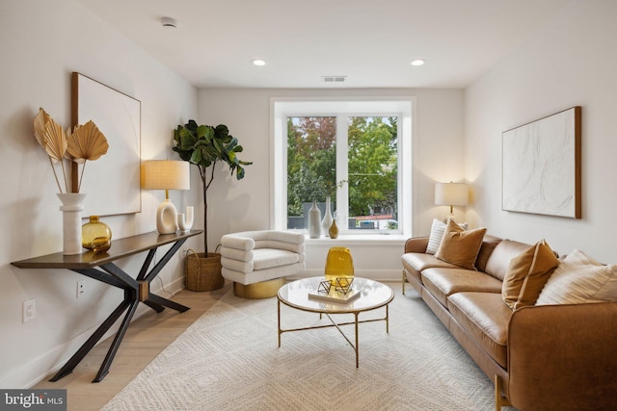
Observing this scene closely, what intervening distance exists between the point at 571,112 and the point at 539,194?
28.0 inches

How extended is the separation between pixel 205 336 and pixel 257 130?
2.76 meters

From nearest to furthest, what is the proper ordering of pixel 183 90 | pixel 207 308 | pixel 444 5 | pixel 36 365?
pixel 36 365, pixel 444 5, pixel 207 308, pixel 183 90

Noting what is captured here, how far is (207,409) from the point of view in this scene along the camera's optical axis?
1832 millimetres

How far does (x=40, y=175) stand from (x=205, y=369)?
1644mm

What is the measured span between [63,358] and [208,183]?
258 cm

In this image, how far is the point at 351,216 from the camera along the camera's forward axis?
16.6 ft

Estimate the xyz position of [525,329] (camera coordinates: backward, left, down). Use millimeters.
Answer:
(-1542, -988, 565)

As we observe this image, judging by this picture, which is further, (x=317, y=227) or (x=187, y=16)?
(x=317, y=227)

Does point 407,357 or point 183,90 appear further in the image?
point 183,90

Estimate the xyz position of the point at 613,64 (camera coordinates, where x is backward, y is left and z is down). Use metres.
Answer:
(-2.13, -1.91, -0.89)

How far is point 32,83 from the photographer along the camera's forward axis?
2107 millimetres

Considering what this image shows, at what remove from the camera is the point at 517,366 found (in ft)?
5.13

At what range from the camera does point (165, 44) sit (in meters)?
3.17

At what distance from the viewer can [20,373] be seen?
2.00 m

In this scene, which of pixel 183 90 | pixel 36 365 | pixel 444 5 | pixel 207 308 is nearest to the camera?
pixel 36 365

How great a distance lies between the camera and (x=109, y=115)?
2768 mm

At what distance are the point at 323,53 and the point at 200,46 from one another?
3.89 ft

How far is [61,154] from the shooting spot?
7.22 feet

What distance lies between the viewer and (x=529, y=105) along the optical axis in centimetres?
301

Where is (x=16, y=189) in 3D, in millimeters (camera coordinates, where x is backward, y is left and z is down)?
(-2006, 1724, -97)

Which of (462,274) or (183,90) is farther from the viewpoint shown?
(183,90)

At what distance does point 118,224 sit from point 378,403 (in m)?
2.47
